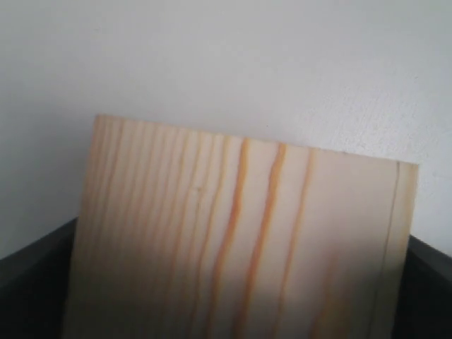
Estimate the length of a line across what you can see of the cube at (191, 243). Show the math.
Actual span ≈ 7.7 cm
Edge pixels: (77, 225), (400, 276)
Span in the image = √((400 - 77)² + (276 - 225)²) = 327 px
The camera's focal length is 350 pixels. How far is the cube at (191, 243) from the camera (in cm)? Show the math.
Depth = focal length · actual span / span in the image = 350 · 7.7 / 327 = 8.2 cm
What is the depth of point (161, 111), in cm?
16.2
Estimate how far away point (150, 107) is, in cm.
16.2
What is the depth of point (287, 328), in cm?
7.9
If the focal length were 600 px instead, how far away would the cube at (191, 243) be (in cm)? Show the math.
Depth = focal length · actual span / span in the image = 600 · 7.7 / 327 = 14.1 cm
